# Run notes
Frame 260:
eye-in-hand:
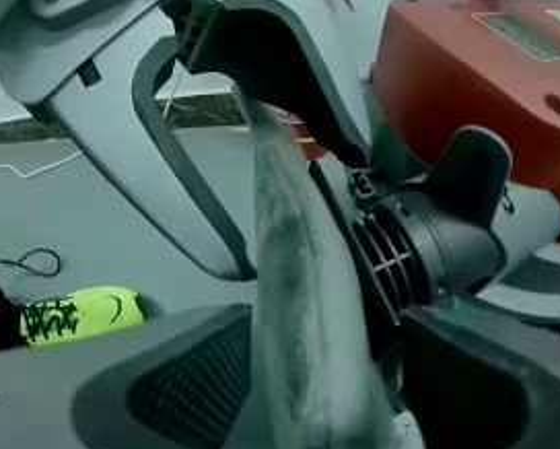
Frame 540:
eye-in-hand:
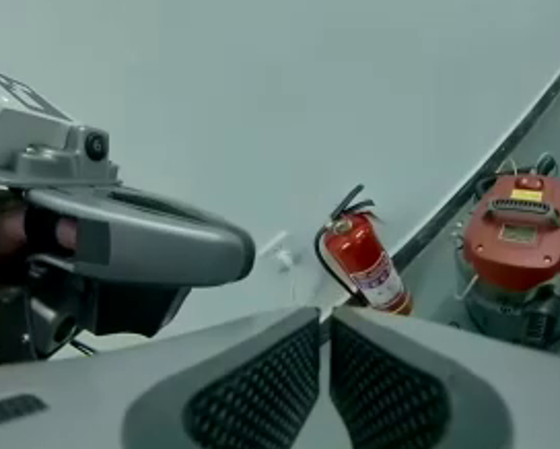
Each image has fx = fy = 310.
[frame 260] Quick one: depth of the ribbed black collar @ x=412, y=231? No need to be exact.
Around 0.13 m.

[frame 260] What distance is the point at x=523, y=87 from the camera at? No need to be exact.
Around 0.10 m.

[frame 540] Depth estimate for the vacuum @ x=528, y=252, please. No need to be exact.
Around 0.43 m.

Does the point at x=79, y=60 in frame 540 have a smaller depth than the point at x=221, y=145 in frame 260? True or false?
True.

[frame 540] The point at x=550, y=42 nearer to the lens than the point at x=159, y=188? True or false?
False.

